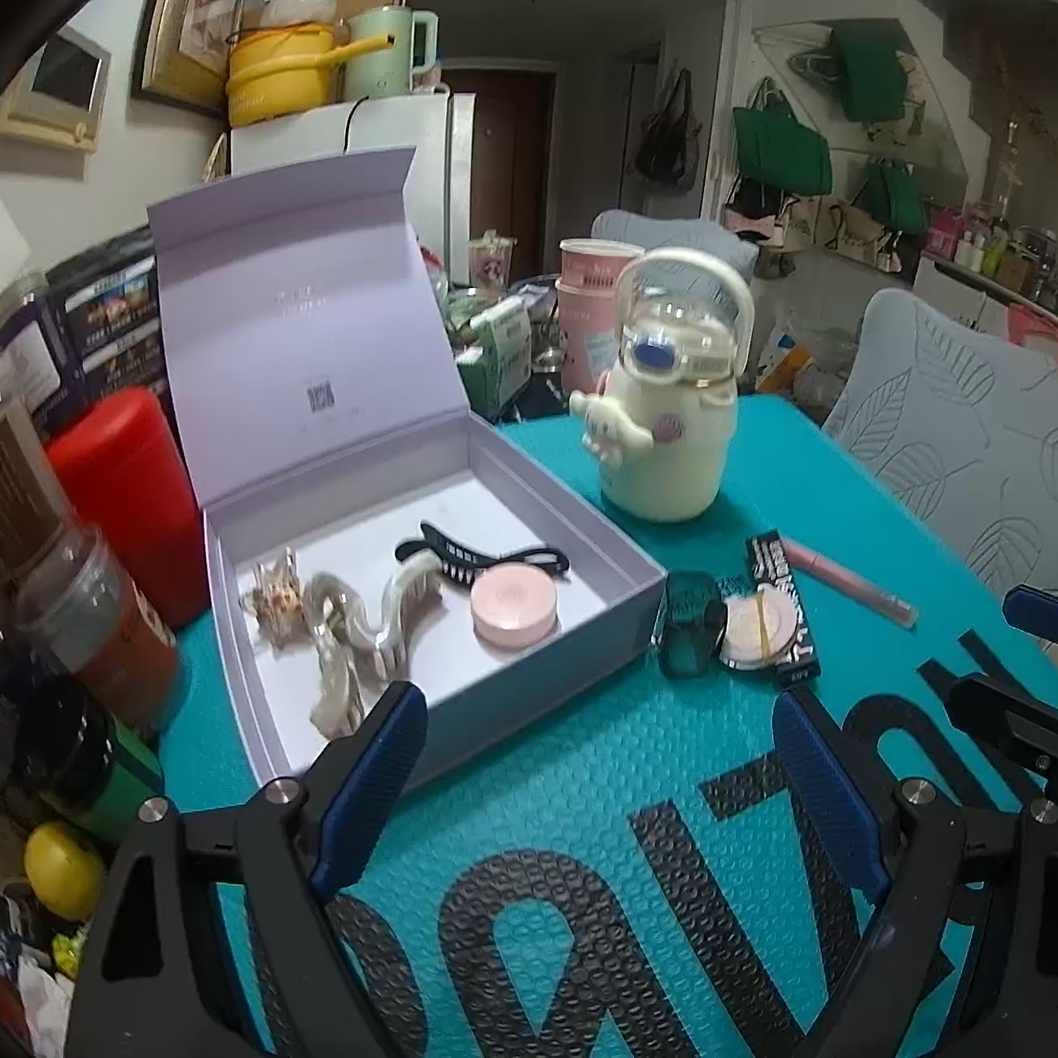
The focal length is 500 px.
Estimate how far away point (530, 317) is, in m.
0.539
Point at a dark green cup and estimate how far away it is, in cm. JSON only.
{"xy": [689, 622], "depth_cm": 25.7}
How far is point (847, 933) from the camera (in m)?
0.162
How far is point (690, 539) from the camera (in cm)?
36.8
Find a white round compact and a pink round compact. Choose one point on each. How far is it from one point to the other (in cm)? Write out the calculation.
White round compact: at (755, 631), depth ≈ 27.4 cm
Pink round compact: at (513, 607), depth ≈ 27.3 cm
Offset across the image ≈ 13.8 cm
Depth offset = 27.4 − 27.3 = 0.1 cm
Distance = √(offset across the image² + depth offset²) = √(13.8² + 0.1²) = 13.8 cm
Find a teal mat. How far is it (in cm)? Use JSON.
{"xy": [597, 814], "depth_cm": 21.2}
